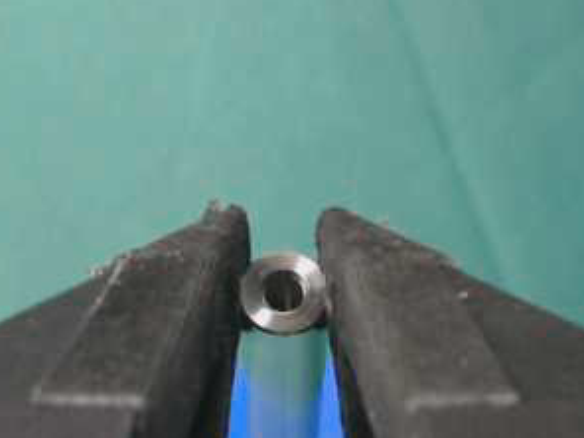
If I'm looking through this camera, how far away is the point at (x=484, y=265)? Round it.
Depth: 30 centimeters.
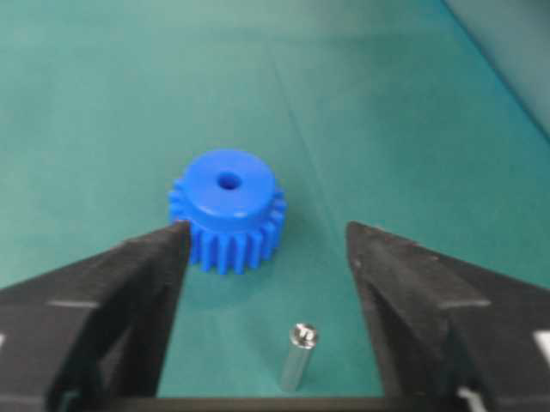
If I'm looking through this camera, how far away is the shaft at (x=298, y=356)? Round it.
Depth: 24 centimeters.
